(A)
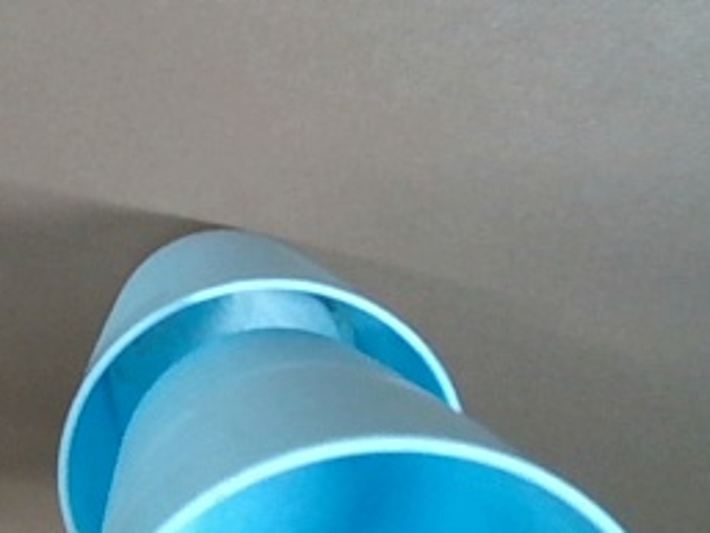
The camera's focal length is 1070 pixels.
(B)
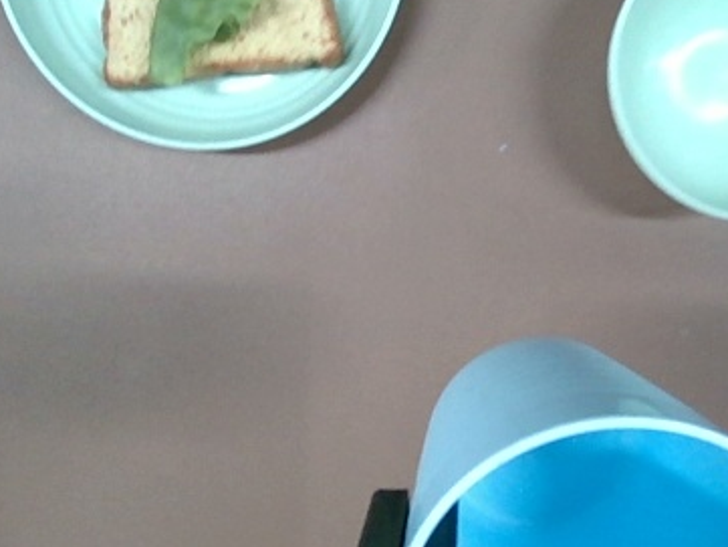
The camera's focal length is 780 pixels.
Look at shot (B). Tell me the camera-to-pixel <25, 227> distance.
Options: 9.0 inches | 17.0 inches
17.0 inches
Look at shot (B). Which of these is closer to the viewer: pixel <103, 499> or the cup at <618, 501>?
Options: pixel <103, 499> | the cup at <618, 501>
the cup at <618, 501>
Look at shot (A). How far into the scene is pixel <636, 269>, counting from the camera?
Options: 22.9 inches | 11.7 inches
11.7 inches
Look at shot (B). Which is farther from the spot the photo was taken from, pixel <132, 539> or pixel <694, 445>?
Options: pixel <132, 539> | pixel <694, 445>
pixel <132, 539>
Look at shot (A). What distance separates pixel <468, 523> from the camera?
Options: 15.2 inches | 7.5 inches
7.5 inches
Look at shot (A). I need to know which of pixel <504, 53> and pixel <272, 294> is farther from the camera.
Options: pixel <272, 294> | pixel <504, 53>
pixel <504, 53>
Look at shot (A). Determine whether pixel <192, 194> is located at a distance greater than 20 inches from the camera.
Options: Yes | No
No
